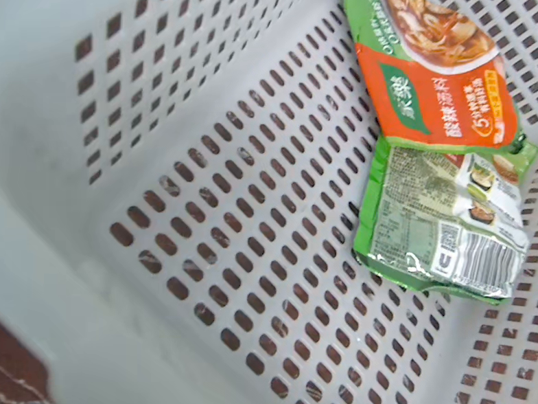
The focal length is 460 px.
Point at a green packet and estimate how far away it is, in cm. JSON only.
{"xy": [443, 237], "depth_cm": 26.4}
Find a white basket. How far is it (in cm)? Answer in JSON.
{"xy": [136, 122], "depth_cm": 17.8}
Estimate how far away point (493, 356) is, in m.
0.253
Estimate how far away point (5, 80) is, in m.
0.097
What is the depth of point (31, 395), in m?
0.166
